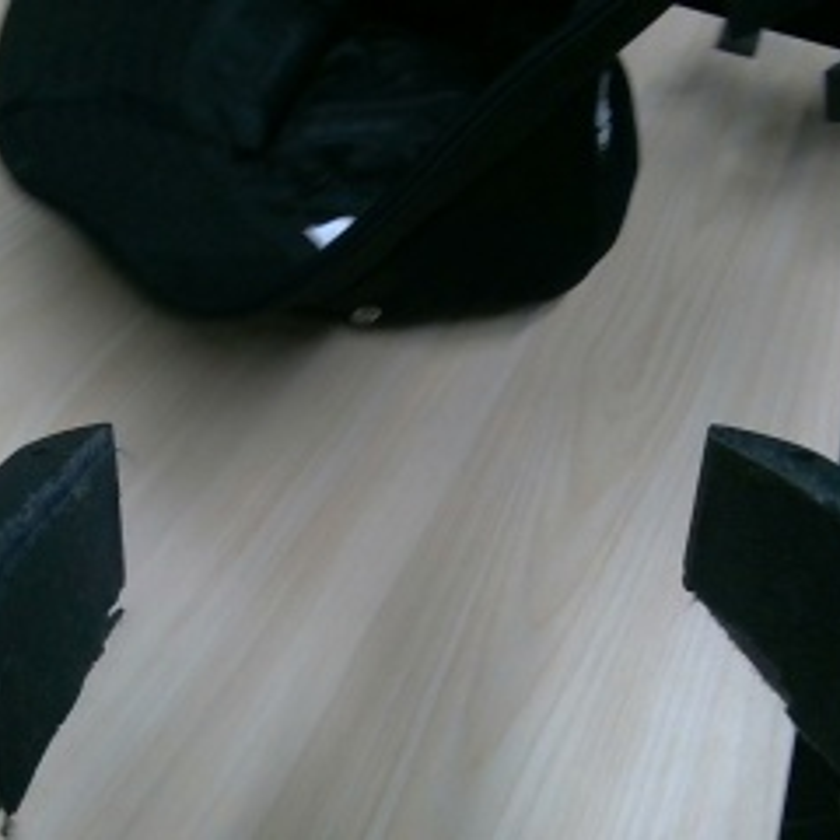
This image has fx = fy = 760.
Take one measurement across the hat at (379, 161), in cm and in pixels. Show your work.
Physical size ≈ 21.4 cm
Edge pixels: (5, 161), (635, 161)
Size in pixels = 635 - 5 = 630 px
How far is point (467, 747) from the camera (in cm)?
18.7
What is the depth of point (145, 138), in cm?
25.2
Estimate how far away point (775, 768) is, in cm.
18.7
